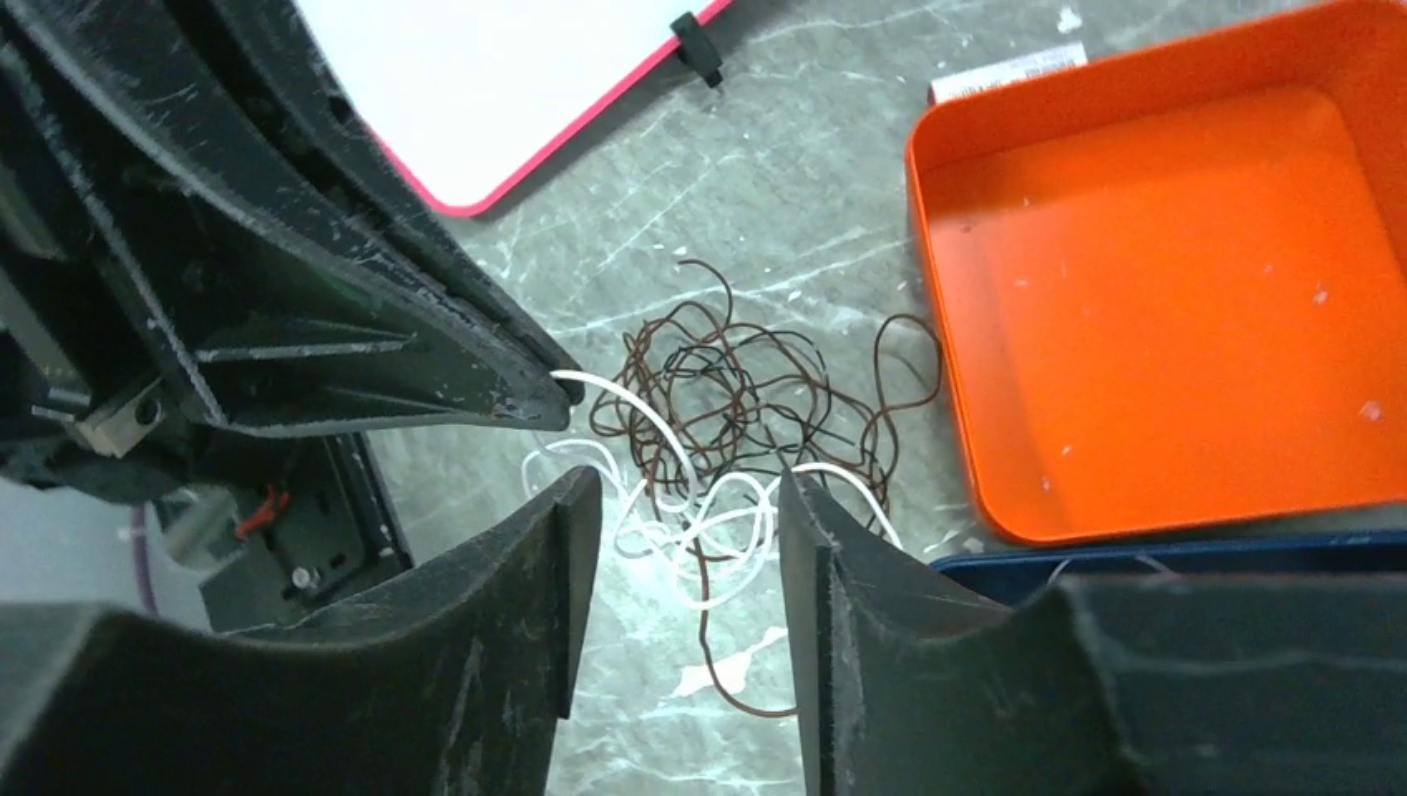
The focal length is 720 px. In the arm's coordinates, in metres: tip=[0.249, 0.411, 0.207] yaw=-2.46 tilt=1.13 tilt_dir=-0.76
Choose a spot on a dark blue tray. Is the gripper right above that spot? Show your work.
Dark blue tray: pixel (1351, 556)
Going straight down, the gripper lands at: (821, 534)
Error right in the picture ~ 0.188 m
Error up in the picture ~ -0.013 m
Picture right, in the arm's axes = (cos(yaw), sin(yaw)) = (cos(-2.46), sin(-2.46)) = (-0.777, -0.630)
Picture up, in the arm's axes = (-sin(yaw), cos(yaw)) = (0.630, -0.777)
Move = error right * picture right + error up * picture up = 0.188 * (-0.777, -0.630) + (-0.013) * (0.630, -0.777) = (-0.154, -0.108) m
Target = tip + move = (0.249, 0.411) + (-0.154, -0.108) = (0.095, 0.303) m
Length of the move = sqrt((-0.154)**2 + (-0.108)**2) = 0.188 m
Lined up (within 0.02 m)? 0.188 >= 0.02, so no
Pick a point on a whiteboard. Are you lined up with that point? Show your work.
Whiteboard: pixel (477, 78)
Going straight down, the gripper lands at: (821, 534)
Error right in the picture ~ -0.168 m
Error up in the picture ~ 0.239 m
Picture right, in the arm's axes = (cos(yaw), sin(yaw)) = (cos(-2.46), sin(-2.46)) = (-0.777, -0.630)
Picture up, in the arm's axes = (-sin(yaw), cos(yaw)) = (0.630, -0.777)
Move = error right * picture right + error up * picture up = -0.168 * (-0.777, -0.630) + 0.239 * (0.630, -0.777) = (0.281, -0.080) m
Target = tip + move = (0.249, 0.411) + (0.281, -0.080) = (0.530, 0.331) m
Length of the move = sqrt(0.281**2 + (-0.080)**2) = 0.292 m
Lined up (within 0.02 m)? 0.292 >= 0.02, so no
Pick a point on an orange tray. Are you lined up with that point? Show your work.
Orange tray: pixel (1160, 191)
Going straight down, the gripper lands at: (821, 534)
Error right in the picture ~ 0.159 m
Error up in the picture ~ 0.148 m
Picture right, in the arm's axes = (cos(yaw), sin(yaw)) = (cos(-2.46), sin(-2.46)) = (-0.777, -0.630)
Picture up, in the arm's axes = (-sin(yaw), cos(yaw)) = (0.630, -0.777)
Move = error right * picture right + error up * picture up = 0.159 * (-0.777, -0.630) + 0.148 * (0.630, -0.777) = (-0.030, -0.215) m
Target = tip + move = (0.249, 0.411) + (-0.030, -0.215) = (0.219, 0.196) m
Length of the move = sqrt((-0.030)**2 + (-0.215)**2) = 0.217 m
Lined up (within 0.02 m)? 0.217 >= 0.02, so no
